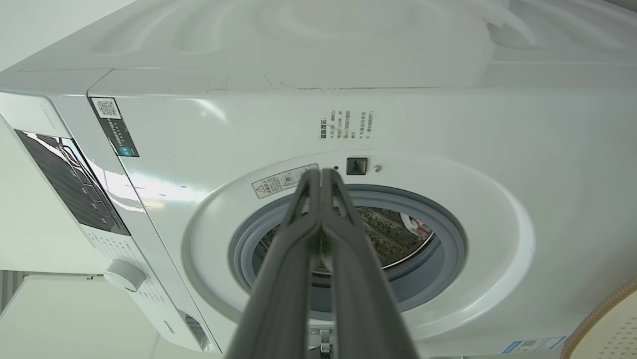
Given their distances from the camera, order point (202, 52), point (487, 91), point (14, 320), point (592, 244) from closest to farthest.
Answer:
1. point (487, 91)
2. point (202, 52)
3. point (592, 244)
4. point (14, 320)

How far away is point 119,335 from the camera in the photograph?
1310mm

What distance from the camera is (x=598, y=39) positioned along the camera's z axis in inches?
14.13

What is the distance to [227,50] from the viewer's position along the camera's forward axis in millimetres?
328

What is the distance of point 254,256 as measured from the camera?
1.467 feet

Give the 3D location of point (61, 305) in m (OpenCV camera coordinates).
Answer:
(-1.179, 0.578, 1.408)

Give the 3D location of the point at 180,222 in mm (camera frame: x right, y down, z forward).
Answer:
(-164, 50, 371)

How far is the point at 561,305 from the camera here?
1.696 ft

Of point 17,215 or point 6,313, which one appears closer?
point 17,215

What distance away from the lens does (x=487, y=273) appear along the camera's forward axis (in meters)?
0.482

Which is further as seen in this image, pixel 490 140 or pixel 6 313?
pixel 6 313

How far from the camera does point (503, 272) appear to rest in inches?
18.59

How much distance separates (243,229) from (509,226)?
346 mm

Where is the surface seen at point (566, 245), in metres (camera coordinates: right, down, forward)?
(0.323, 0.086, 0.402)

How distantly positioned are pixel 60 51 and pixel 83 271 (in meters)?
1.498

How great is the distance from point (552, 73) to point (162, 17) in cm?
50.9

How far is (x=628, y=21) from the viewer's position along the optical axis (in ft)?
1.415

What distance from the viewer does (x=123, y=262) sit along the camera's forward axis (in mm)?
449

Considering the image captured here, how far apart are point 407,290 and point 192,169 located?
42.4 cm

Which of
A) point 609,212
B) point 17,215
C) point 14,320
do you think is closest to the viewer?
point 609,212

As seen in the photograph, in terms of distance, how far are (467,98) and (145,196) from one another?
0.342 meters

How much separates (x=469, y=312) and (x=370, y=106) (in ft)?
1.493

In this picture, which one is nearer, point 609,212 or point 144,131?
point 144,131
